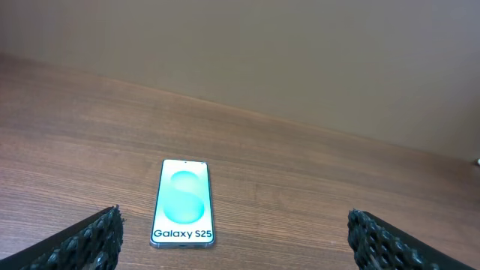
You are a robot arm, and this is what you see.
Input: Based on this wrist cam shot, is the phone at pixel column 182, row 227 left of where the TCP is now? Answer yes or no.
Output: yes
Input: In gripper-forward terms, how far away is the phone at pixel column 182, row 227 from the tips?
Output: approximately 13.1 centimeters
